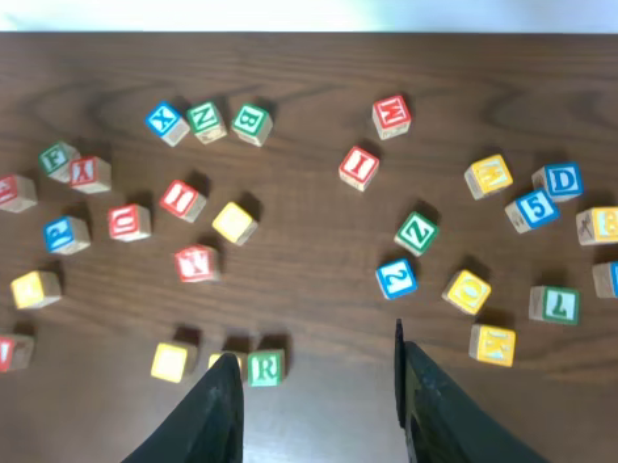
<question>For the yellow cube at (490, 346) to be kept by the crop, which half of the frame should be trimmed off, left or right? Return JSON.</question>
<answer>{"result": "left"}</answer>
<question>If the arm must stay on the far side of the red-lettered cube at (358, 167) from the yellow cube at (490, 346), which side of the red-lettered cube at (358, 167) should it be on, left or right? Return JSON.</question>
<answer>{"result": "left"}</answer>
